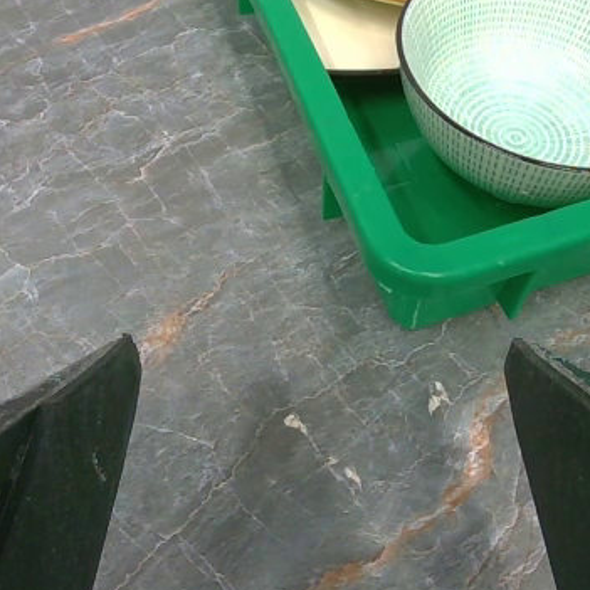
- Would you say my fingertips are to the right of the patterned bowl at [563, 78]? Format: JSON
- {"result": false}
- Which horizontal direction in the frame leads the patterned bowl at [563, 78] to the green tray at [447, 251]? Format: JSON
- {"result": "left"}
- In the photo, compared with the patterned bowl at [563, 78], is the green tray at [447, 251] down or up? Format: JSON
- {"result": "down"}
